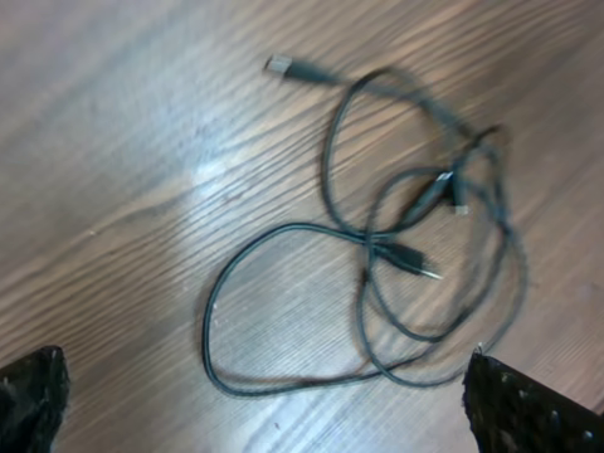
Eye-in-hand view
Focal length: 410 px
From the viewpoint of this photo, pixel x=383, y=185 is 29.7 centimeters away.
From where the picture was taken, pixel x=254, y=311 is about 27.2 centimeters away.
The camera sees pixel x=451, y=27 at a depth of 30.6 centimeters.
